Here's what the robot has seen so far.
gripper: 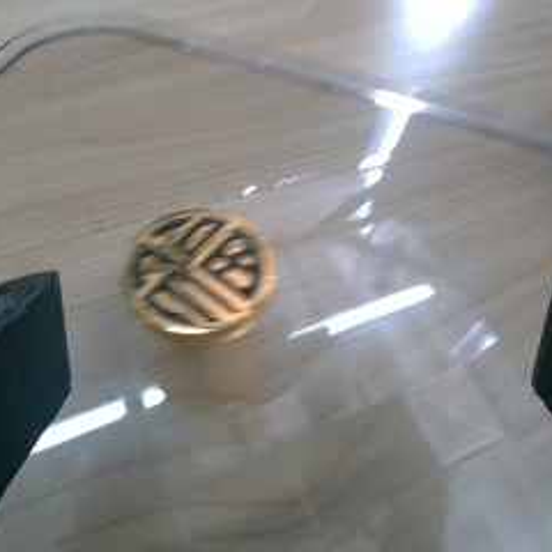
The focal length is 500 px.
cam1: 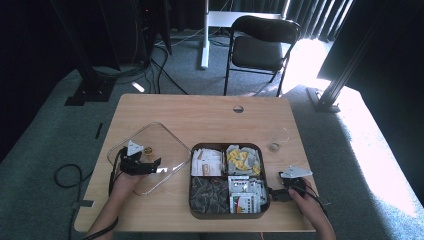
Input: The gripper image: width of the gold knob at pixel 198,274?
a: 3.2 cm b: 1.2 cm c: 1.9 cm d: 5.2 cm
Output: a
